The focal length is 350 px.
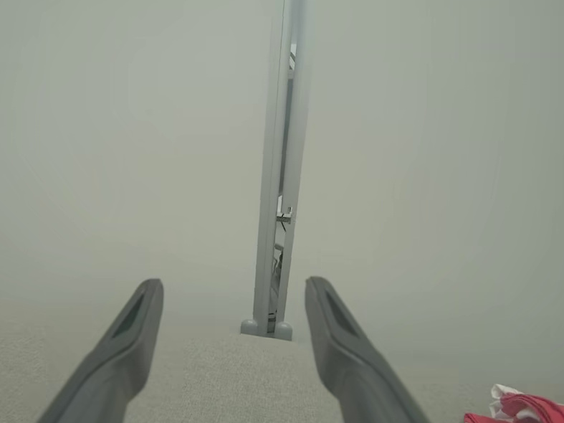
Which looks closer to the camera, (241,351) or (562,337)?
(241,351)

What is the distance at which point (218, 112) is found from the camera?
0.726 m

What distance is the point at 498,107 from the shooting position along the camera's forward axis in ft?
2.207

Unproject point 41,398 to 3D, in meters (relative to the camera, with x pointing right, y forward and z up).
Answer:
(-0.230, 0.289, -0.179)

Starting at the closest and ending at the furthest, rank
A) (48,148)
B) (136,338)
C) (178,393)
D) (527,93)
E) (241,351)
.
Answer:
(136,338) → (178,393) → (241,351) → (527,93) → (48,148)

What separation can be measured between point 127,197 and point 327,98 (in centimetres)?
47.1

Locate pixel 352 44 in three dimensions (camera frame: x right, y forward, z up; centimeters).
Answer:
(12.0, 68.4, 29.2)

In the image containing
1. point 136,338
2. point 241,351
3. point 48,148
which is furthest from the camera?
point 48,148

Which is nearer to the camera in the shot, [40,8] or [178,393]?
[178,393]

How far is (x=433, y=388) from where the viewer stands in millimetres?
409

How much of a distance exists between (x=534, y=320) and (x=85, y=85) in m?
1.029

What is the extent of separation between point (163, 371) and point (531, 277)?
0.690 meters

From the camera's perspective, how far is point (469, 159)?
691mm

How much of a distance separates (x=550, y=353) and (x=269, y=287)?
0.568 metres

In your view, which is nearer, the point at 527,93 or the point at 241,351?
the point at 241,351

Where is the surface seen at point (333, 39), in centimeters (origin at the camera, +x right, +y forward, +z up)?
(8.7, 68.7, 30.3)

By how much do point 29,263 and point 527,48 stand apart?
114.0cm

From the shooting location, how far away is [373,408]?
65mm

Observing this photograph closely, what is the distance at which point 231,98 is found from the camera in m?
0.719

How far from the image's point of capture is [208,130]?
2.410 feet

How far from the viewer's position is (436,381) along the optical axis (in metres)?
0.428

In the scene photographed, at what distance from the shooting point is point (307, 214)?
0.745 metres

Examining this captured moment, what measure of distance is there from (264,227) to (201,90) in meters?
0.303
